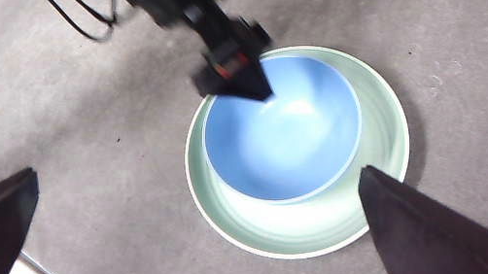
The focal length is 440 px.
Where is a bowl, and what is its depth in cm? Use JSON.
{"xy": [282, 130], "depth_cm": 42.4}
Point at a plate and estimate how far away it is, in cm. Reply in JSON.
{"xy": [307, 227], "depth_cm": 37.4}
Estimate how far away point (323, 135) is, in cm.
40.6
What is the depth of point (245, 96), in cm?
35.3
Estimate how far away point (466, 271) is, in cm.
8.0
